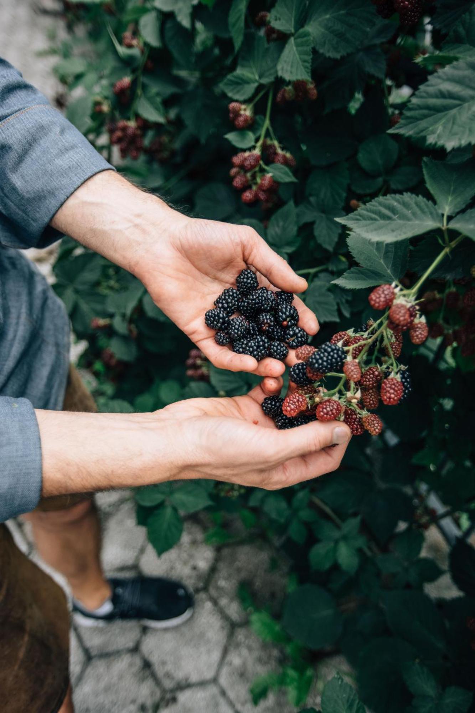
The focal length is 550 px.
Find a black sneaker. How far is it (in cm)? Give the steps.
Pixel: (141, 604)
Endpoints: (73, 609), (192, 598)
Apparent span = sqrt((192 - 73)^2 + (609 - 598)^2) = 120 px
Physical span ≈ 28.0 cm
Distance = focal length * physical span / apparent span = 550 * 28.0 / 120 = 128.3 cm
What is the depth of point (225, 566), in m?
1.365
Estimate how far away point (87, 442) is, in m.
0.757
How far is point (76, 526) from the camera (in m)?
1.146
